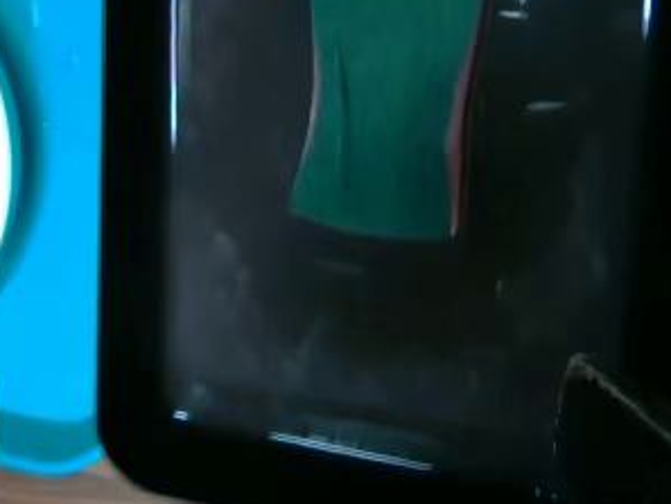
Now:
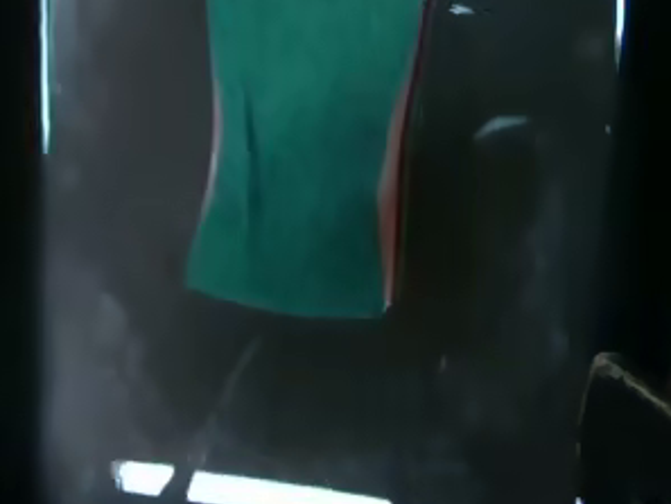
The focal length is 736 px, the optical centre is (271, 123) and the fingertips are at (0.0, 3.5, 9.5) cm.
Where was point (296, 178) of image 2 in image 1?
[381, 126]
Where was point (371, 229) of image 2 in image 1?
[441, 168]
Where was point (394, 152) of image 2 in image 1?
[460, 107]
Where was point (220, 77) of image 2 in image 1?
[319, 46]
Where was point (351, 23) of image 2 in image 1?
[426, 2]
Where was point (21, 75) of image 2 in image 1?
[157, 47]
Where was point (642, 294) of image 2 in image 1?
[664, 225]
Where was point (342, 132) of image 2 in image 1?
[418, 90]
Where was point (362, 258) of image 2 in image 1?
[434, 192]
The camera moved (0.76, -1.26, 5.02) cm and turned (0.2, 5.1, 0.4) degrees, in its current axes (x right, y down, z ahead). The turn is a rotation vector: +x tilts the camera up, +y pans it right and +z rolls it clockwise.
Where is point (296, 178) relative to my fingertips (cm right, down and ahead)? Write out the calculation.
Same point in image 1: (381, 126)
Lens distortion: small
Without the rotation = (381, 126) rotated by (-0.2, -5.1, -0.4) degrees = (315, 128)
Parallax in y = 128 - 178 = -50 px
Pixels from centre = 128 - 123 = 5 px
Depth = (focal length * move down - pixels from centre * move ahead) / parallax = (736 * (-1.26) - 5 * 5.02) / (-50) = (-927.36 - 25.1) / (-50) = -952.46 / (-50) = 19.0 cm
Right of the camera = (x - centre x) * depth / focal length = (296 - 271) * 19.0 / 736 = 0.6 cm
Down from the camera = (y - centre y) * depth / focal length = (178 - 123) * 19.0 / 736 = 1.4 cm
From the fingertips = (right, down, depth) - fingertips = (0.6, 1.4, 19.0) - (0.0, 3.5, 9.5) = (0.6, -2.1, 9.5) cm
Between the fingers? no
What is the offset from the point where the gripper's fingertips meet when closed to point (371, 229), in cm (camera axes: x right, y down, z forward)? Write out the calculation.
Same point in image 1: (441, 168)
Lens distortion: small
Without the rotation = (441, 168) rotated by (-0.2, -5.1, -0.4) degrees = (374, 169)
Parallax in y = 169 - 229 = -60 px
Pixels from centre = 169 - 123 = 46 px
Depth = (focal length * move down - pixels from centre * move ahead) / parallax = (736 * (-1.26) - 46 * 5.02) / (-60) = (-927.36 - 230.92) / (-60) = -1158.28 / (-60) = 19.3 cm
Right of the camera = (x - centre x) * depth / focal length = (371 - 271) * 19.3 / 736 = 2.6 cm
Down from the camera = (y - centre y) * depth / focal length = (229 - 123) * 19.3 / 736 = 2.8 cm
From the fingertips = (right, down, depth) - fingertips = (2.6, 2.8, 19.3) - (0.0, 3.5, 9.5) = (2.6, -0.7, 9.8) cm
Between the fingers? no
